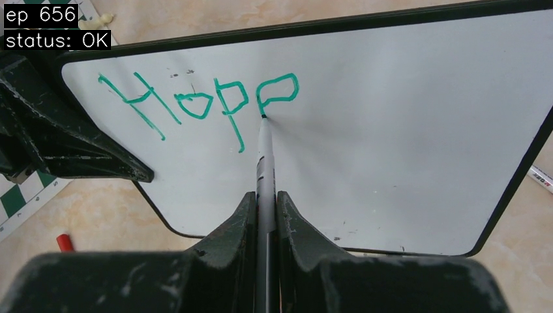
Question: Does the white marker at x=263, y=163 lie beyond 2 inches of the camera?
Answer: Yes

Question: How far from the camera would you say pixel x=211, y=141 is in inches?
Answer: About 8.1 inches

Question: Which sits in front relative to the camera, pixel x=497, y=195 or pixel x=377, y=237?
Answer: Pixel x=497, y=195

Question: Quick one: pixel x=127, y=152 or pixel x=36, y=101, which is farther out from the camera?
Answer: Pixel x=127, y=152

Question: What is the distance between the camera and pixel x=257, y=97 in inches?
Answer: About 6.9 inches

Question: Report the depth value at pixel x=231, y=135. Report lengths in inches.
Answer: About 7.8 inches

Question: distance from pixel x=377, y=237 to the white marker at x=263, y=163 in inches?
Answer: About 6.2 inches

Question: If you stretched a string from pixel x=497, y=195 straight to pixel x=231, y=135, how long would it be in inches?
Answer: About 7.4 inches

